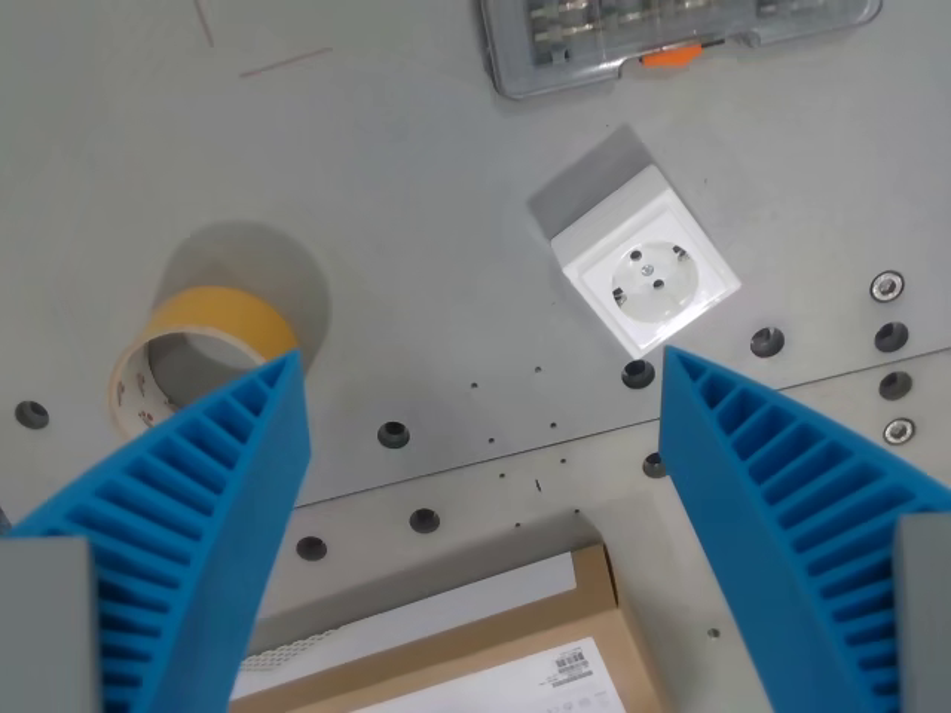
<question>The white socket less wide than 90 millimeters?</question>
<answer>yes</answer>
